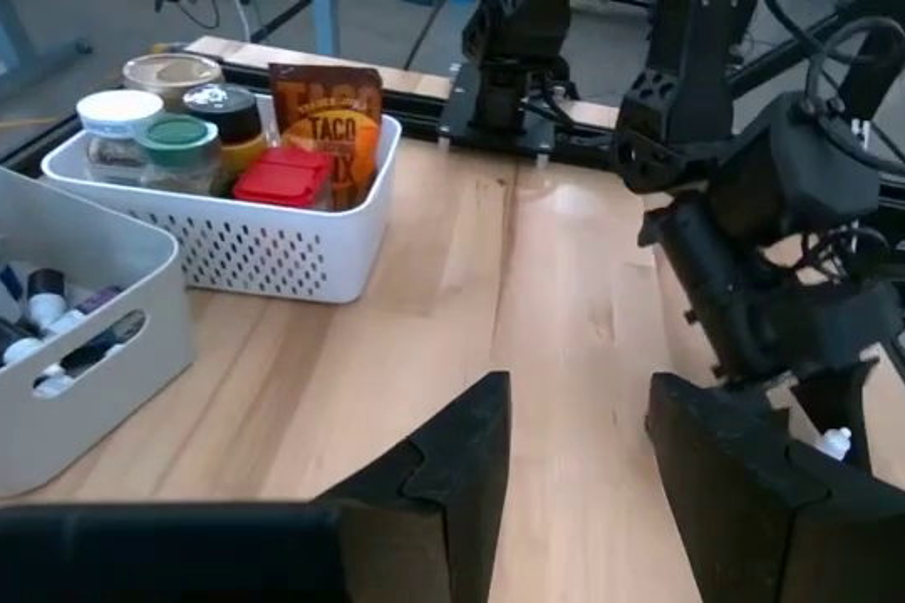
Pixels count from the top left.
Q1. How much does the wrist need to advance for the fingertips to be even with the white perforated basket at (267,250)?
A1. 24.6 centimetres or so.

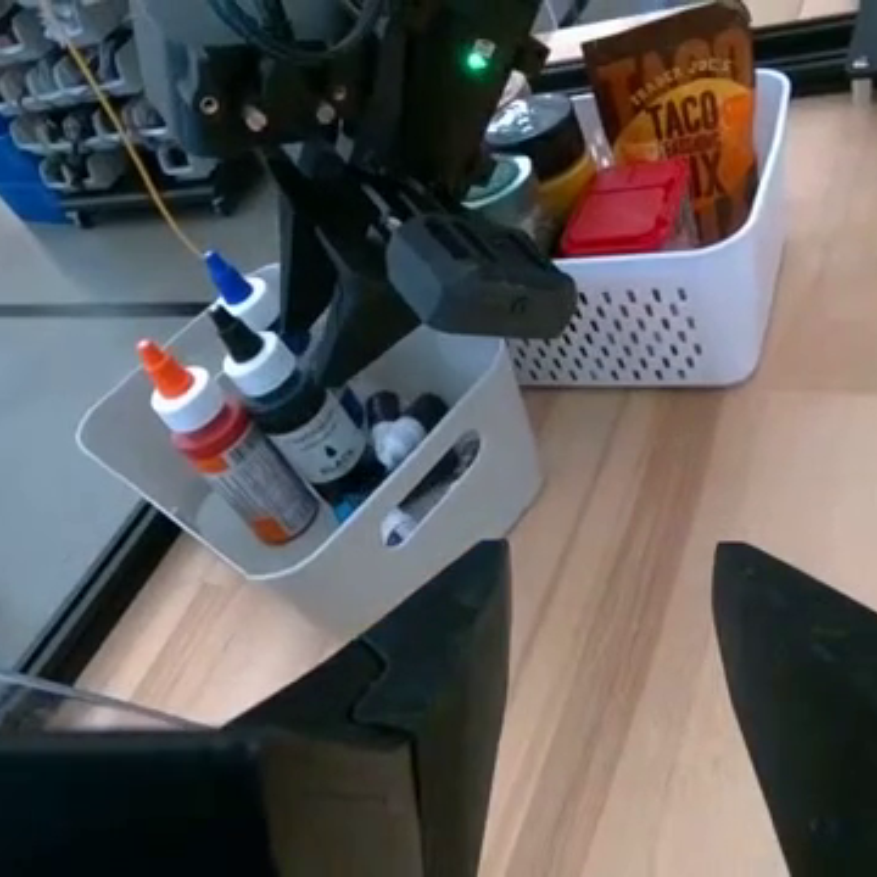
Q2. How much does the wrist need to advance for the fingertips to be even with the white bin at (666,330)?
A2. 24.7 centimetres or so.

